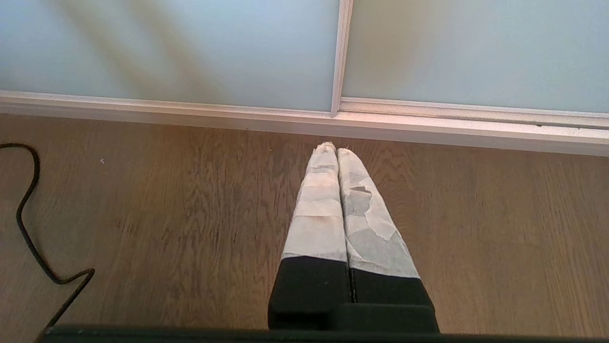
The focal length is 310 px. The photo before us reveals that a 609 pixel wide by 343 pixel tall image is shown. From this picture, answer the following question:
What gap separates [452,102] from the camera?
0.584 metres

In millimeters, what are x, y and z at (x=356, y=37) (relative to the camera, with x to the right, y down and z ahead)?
(76, -201, 454)

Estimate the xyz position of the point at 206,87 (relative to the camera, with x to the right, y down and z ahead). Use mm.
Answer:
(-201, -174, 623)

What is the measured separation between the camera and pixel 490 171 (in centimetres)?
72.8

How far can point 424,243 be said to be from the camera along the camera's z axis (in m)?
0.684

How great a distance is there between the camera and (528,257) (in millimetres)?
683

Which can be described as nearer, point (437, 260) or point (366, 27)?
point (366, 27)

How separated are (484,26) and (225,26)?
0.366 metres

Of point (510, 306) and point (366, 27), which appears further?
point (510, 306)

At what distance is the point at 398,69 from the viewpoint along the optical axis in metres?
0.508

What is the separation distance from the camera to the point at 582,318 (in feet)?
2.108

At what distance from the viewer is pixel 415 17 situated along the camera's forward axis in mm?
408

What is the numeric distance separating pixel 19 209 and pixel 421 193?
3.063ft

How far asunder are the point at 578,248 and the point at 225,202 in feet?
2.656

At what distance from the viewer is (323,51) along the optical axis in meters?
0.487

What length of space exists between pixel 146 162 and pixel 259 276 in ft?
1.271

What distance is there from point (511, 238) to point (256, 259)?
57.7 cm

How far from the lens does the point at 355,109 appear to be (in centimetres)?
64.5

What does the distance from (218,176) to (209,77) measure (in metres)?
0.238

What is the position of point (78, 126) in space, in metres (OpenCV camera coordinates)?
(-0.579, -0.119, 0.778)
